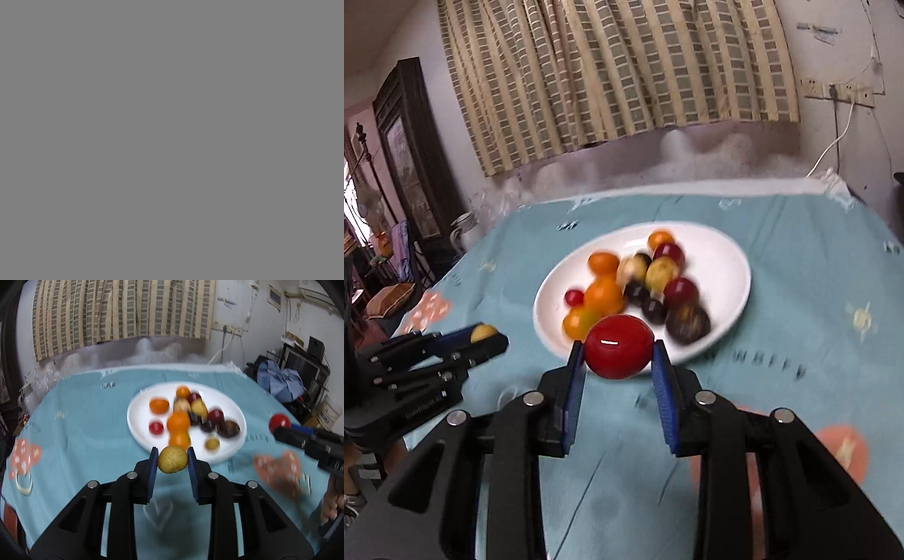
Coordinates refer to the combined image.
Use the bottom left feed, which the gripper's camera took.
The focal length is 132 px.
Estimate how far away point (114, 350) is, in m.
0.853
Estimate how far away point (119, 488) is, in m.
0.062
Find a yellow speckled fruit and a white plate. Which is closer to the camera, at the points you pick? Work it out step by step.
Yellow speckled fruit: at (173, 460), depth ≈ 10.4 cm
White plate: at (138, 413), depth ≈ 28.0 cm
Comparison: 10.4 < 28.0
Closer to the camera: yellow speckled fruit
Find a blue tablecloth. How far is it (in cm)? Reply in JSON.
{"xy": [86, 419], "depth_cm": 26.9}
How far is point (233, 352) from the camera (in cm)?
103.9
